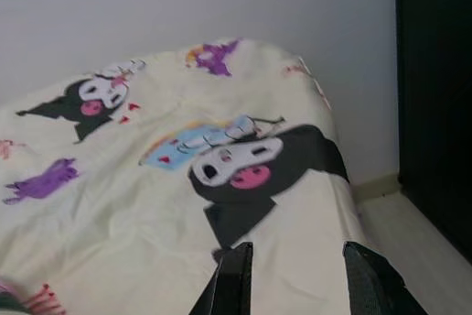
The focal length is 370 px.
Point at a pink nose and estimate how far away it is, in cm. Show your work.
Position in the image: (250, 178)
Opposite edges: (231, 183), (269, 172)
Apparent span = sqrt((269 - 231)**2 + (183 - 172)**2) = 40 px
Physical span ~ 4.2 cm
Distance from the camera = focal length * physical span / apparent span = 370 * 4.2 / 40 = 38.9 cm
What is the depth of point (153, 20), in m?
0.82
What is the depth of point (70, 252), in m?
0.34
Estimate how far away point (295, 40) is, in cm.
87.6
